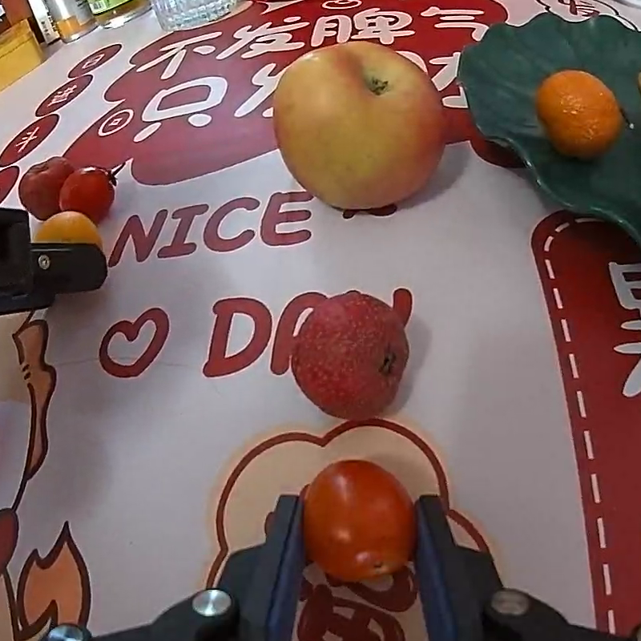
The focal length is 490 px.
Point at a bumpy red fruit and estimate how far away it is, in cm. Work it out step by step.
Position in the image: (351, 354)
Edges: (347, 418), (351, 291)
Size in pixels = sqrt((351 - 347)**2 + (418 - 291)**2) = 127 px
Actual size ~ 3.5 cm
Depth = focal length * actual size / size in pixels = 490 * 3.5 / 127 = 13.5 cm
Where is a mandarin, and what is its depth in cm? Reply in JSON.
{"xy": [578, 113], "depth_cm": 15.8}
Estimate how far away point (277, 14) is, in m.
0.320
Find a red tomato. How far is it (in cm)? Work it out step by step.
Position in the image: (357, 517)
Edges: (353, 459), (364, 582)
Size in pixels = sqrt((364 - 353)**2 + (582 - 459)**2) = 123 px
Actual size ~ 3.0 cm
Depth = focal length * actual size / size in pixels = 490 * 3.0 / 123 = 12.0 cm
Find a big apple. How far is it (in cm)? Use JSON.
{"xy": [357, 126], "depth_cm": 14.5}
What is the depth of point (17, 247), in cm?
9.9
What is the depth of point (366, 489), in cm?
11.3
